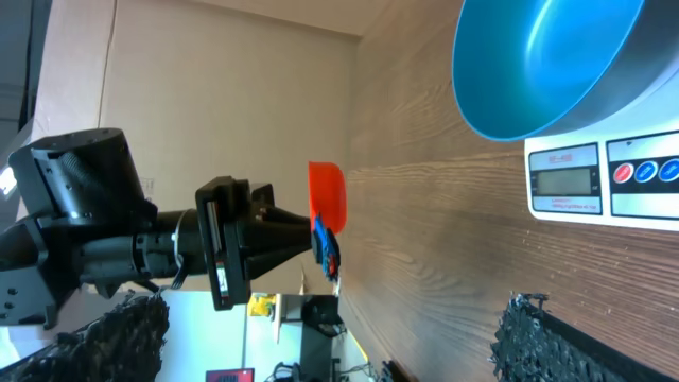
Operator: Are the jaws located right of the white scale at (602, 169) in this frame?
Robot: no
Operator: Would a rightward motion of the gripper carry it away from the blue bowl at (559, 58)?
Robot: no
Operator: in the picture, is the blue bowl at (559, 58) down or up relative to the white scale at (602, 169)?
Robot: up
